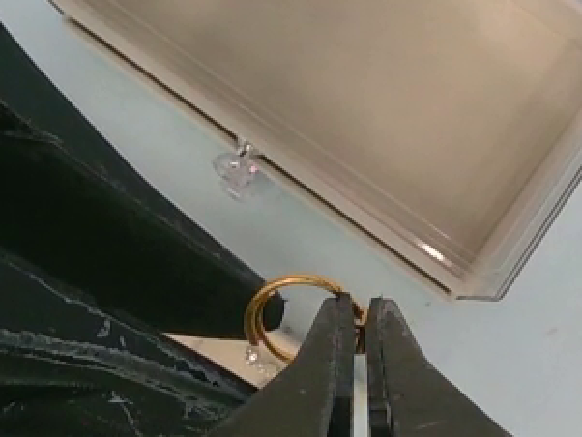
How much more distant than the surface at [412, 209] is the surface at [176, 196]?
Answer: 5.2 centimeters
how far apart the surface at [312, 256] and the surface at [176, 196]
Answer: 7.5 centimeters
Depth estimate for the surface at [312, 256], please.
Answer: 38.1 centimeters
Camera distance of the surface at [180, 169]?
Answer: 39.1 centimeters
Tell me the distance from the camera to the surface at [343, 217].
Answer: 35.1 centimeters
